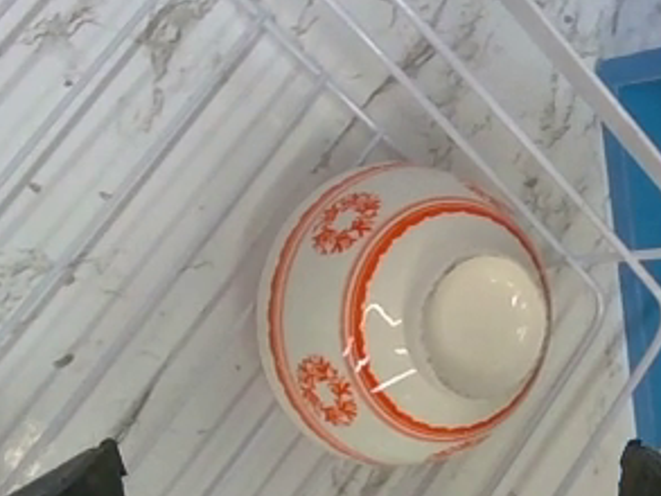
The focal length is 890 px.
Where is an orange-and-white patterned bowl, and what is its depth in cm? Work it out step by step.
Location: (400, 291)
Endpoints: (403, 163), (403, 463)
Size in pixels = 463 − 163 = 300 px
Actual size ≈ 10.2 cm
Distance from the camera = focal length × actual size ÷ size in pixels = 890 × 10.2 ÷ 300 = 30.3 cm
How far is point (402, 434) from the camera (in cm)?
29.3
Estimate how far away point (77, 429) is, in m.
0.312
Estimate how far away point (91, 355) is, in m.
0.311
